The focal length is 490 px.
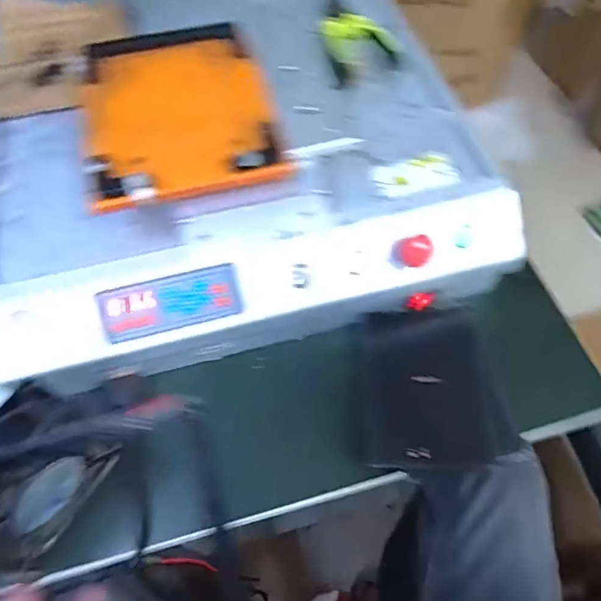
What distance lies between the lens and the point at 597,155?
161.3 centimetres

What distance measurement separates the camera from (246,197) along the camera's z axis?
39.1cm

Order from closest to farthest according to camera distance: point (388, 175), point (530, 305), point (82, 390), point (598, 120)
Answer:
1. point (82, 390)
2. point (388, 175)
3. point (530, 305)
4. point (598, 120)

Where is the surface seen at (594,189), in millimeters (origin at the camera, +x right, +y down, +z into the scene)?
(996, -377, 1642)

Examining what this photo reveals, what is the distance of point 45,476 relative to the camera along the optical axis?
350 millimetres

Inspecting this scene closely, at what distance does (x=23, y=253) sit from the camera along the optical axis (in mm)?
410

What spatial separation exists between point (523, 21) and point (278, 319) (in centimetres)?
189.8

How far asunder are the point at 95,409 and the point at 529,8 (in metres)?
2.064

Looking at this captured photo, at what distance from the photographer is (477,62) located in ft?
5.656

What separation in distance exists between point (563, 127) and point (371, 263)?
1.628 meters

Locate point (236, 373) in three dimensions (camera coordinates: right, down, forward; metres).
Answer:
(-0.063, 0.072, 0.476)

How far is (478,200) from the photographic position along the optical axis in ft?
1.405

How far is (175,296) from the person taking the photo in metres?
0.399

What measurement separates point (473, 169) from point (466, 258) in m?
0.083

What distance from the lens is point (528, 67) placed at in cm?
174.4

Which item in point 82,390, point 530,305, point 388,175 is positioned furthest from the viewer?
point 530,305

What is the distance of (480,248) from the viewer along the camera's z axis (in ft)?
1.406

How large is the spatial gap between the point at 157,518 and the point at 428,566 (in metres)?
0.324

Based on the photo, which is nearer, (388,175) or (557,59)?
(388,175)

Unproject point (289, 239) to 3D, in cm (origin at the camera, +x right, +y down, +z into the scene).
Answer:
(-0.9, -5.0, 40.4)

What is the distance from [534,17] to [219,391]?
188.5cm

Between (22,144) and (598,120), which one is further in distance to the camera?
(598,120)

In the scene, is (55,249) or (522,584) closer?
(55,249)
